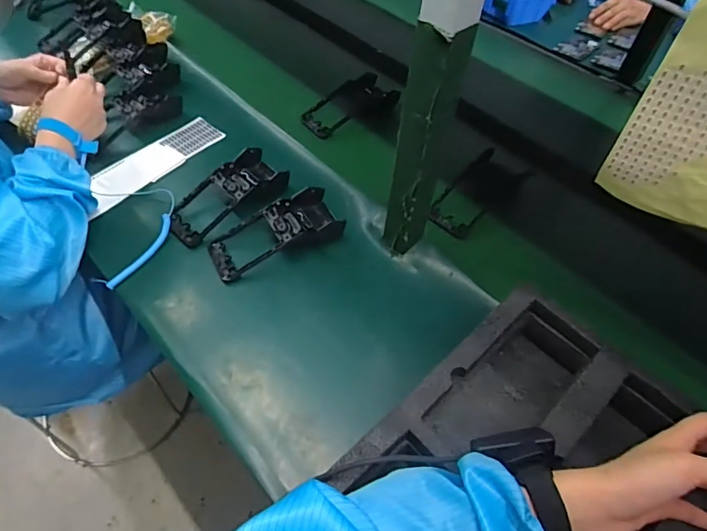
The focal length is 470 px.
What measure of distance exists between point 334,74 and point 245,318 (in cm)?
85.3

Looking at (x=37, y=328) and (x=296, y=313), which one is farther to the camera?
(x=37, y=328)

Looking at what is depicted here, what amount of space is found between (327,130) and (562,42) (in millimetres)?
652

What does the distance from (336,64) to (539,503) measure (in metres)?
1.135

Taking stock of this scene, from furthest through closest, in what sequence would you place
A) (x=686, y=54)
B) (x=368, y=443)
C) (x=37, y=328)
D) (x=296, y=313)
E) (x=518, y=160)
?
(x=518, y=160) → (x=37, y=328) → (x=296, y=313) → (x=368, y=443) → (x=686, y=54)

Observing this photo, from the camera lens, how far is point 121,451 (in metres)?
1.171

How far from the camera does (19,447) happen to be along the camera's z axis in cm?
116.3

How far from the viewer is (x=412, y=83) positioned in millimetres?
481

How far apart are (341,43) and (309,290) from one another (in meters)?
0.833

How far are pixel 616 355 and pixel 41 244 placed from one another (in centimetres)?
65.2

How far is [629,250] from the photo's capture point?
2.950ft

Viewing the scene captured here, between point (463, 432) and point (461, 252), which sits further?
point (461, 252)

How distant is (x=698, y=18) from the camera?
0.305 m

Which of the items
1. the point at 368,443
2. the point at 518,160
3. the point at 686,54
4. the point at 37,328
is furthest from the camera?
the point at 518,160

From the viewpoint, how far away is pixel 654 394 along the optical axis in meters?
0.462

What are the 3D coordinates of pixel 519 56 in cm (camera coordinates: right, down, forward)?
(42.0, -53.0, 120.0)

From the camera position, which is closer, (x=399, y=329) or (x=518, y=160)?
(x=399, y=329)

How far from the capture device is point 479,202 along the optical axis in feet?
2.396

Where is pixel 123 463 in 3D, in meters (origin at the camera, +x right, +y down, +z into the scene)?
(-0.560, 0.482, 1.153)

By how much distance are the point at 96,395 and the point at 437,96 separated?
84.5 cm

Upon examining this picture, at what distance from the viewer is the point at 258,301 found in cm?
62.3

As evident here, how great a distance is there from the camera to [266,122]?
0.802 metres

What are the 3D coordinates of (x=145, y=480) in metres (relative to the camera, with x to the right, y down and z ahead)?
(-0.497, 0.515, 1.133)
